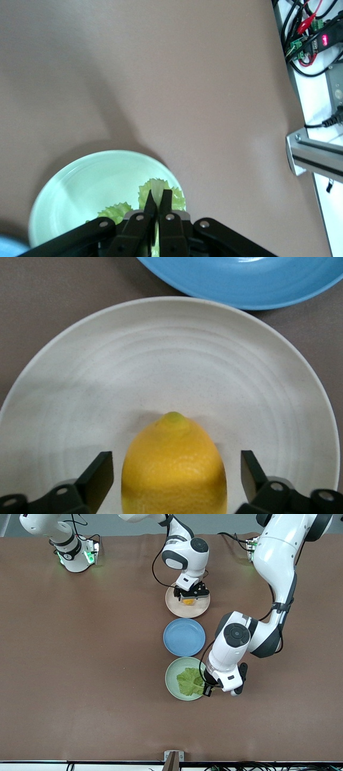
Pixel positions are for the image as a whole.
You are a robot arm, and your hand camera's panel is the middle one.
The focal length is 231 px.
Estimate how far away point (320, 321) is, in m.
0.182
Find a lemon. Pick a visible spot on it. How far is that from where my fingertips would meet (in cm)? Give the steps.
Where the fingertips would meet: at (176, 456), depth ≈ 16.4 cm
Lemon: at (174, 469), depth ≈ 11.7 cm
Forward = object depth − fingertip depth = 11.7 − 16.4 = -4.7 cm
Right of the fingertips ≈ 0.2 cm
Down from the fingertips ≈ -1.0 cm
Total distance = √(forward² + right² + down²) = √((-4.7)² + 0.2² + (-1.0)²) = 4.8 cm
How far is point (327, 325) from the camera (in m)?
0.183
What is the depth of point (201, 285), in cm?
15.3
